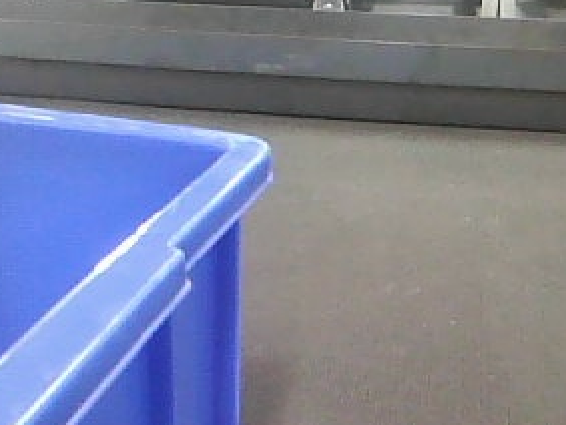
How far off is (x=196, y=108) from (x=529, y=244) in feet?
1.326

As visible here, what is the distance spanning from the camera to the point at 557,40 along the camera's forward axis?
3.644ft

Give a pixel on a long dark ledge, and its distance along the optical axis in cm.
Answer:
[449, 64], 92.3 cm

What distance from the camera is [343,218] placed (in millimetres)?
755

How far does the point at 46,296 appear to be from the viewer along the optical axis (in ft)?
1.500

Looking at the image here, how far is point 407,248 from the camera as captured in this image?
0.710 meters

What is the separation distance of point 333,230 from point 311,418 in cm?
23.8

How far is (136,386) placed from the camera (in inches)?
12.82

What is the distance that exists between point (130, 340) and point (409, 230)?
47.9 cm

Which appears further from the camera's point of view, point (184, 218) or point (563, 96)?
point (563, 96)

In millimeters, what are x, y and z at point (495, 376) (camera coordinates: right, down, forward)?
(121, 93, 558)

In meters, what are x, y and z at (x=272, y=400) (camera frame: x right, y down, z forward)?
(-0.006, 0.103, 0.534)

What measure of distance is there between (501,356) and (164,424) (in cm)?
28.4

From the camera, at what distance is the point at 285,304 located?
0.633m

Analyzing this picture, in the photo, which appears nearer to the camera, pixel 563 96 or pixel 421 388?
pixel 421 388

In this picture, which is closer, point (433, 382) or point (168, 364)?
point (168, 364)

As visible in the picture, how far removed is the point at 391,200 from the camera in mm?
787

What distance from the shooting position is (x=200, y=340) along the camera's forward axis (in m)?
0.385
